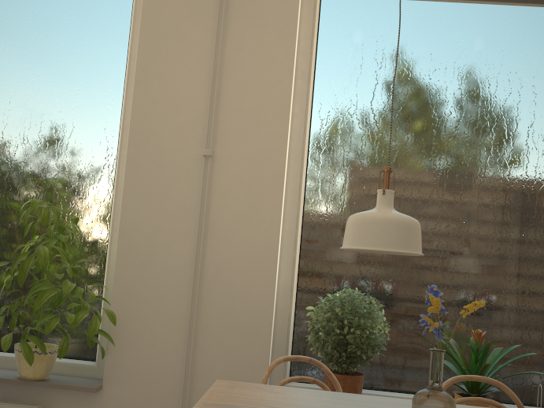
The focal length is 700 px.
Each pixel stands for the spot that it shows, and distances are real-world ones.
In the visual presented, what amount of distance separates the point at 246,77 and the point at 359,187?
0.77m

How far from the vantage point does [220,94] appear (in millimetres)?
3365

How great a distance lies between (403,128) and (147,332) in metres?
1.59

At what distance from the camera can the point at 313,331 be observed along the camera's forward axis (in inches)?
129

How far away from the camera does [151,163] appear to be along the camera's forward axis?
3.35m

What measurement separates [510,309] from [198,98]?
180 cm

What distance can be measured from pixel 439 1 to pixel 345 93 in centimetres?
66

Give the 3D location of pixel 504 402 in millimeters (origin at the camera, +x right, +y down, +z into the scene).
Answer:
(1096, 935, 3326)

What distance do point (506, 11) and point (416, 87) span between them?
1.92 feet

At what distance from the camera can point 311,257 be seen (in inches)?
135

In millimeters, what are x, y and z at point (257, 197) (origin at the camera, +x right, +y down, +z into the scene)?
(-71, -32, 3308)

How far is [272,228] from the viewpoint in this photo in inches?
130

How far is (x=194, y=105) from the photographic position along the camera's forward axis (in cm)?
337

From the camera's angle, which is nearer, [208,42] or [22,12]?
[208,42]

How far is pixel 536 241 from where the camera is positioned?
11.1 feet

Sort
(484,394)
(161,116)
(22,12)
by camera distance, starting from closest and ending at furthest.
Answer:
(484,394) < (161,116) < (22,12)

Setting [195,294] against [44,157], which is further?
[44,157]

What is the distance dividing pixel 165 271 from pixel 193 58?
104 cm

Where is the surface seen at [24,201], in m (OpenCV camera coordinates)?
(-1.27, -0.01, 3.56)

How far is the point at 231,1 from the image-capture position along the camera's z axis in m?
3.40

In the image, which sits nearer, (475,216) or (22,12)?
(475,216)

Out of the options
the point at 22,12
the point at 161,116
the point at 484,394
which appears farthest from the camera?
the point at 22,12

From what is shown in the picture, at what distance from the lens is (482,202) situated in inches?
134
